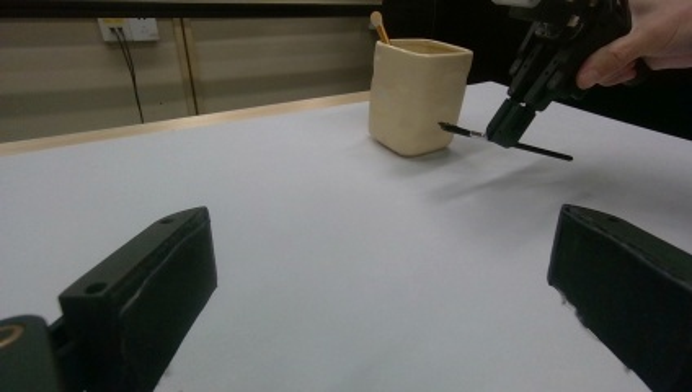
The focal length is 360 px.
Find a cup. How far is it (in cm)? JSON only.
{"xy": [418, 93], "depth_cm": 35.0}
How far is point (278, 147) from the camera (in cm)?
39.7
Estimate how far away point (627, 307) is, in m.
0.070
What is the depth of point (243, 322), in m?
0.203
